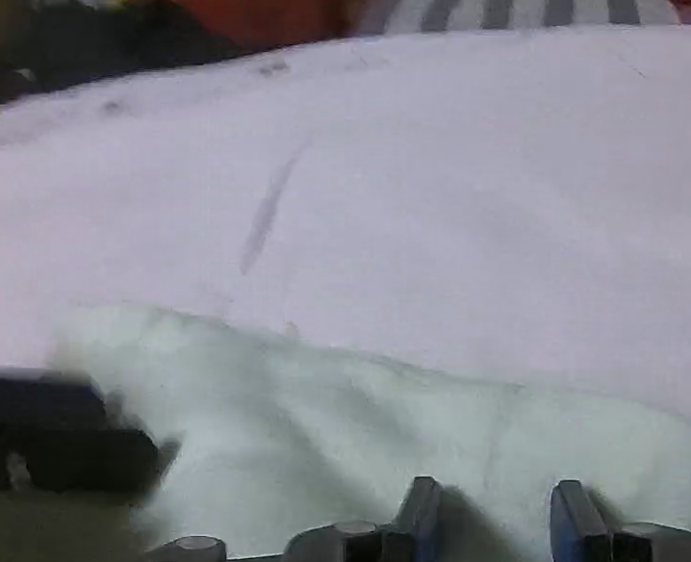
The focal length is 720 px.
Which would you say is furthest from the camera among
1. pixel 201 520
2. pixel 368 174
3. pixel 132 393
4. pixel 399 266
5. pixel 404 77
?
pixel 404 77

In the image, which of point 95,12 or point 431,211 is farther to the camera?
point 95,12

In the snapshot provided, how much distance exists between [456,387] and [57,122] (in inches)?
14.19

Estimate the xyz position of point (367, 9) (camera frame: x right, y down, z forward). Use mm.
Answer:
(23, -491, 1240)

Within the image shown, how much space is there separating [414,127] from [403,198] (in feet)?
0.172

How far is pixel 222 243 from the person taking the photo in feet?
0.935

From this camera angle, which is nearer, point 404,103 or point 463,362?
point 463,362

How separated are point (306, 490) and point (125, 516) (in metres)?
0.053

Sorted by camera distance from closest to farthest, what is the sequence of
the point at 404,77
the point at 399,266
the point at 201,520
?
1. the point at 201,520
2. the point at 399,266
3. the point at 404,77

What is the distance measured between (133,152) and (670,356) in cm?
28.3

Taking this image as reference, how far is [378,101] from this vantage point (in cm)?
34.0

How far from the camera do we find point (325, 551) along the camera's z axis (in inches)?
3.67

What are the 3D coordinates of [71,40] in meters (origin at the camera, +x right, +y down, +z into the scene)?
(-0.455, -0.383, 1.060)

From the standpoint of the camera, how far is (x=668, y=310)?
0.683ft

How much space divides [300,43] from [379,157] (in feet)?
2.663

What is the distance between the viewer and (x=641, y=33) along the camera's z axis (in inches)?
13.34

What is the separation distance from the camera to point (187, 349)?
20.2cm

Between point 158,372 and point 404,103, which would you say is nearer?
point 158,372

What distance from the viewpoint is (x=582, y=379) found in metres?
0.197

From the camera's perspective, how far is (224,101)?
0.381 metres

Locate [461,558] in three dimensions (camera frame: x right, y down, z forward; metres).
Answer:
(0.023, 0.059, 0.143)

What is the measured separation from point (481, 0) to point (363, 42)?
2.862 feet

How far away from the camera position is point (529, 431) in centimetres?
16.0
